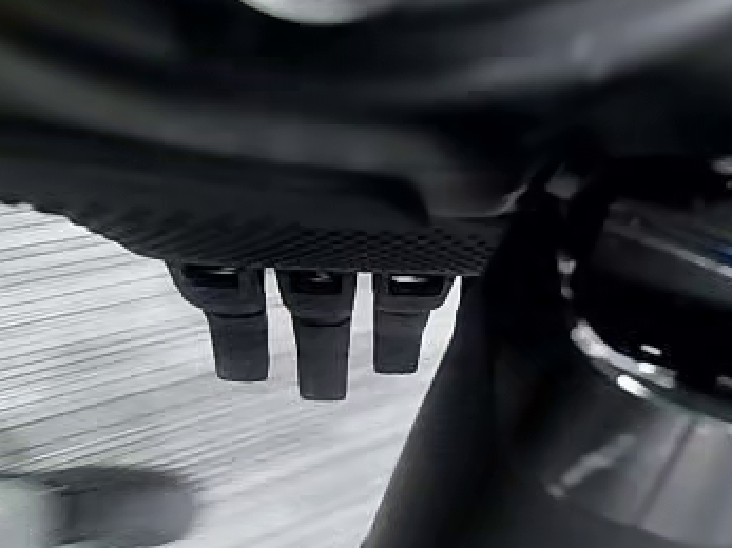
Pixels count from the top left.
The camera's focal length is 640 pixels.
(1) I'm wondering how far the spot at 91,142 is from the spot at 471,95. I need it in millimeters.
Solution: around 36 mm
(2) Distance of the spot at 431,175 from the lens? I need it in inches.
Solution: around 2.5 in
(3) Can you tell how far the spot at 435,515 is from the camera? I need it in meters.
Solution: around 0.069 m
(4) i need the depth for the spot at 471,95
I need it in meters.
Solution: around 0.057 m
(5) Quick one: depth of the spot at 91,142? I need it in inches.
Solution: around 2.6 in
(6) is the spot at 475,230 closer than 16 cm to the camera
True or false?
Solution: true
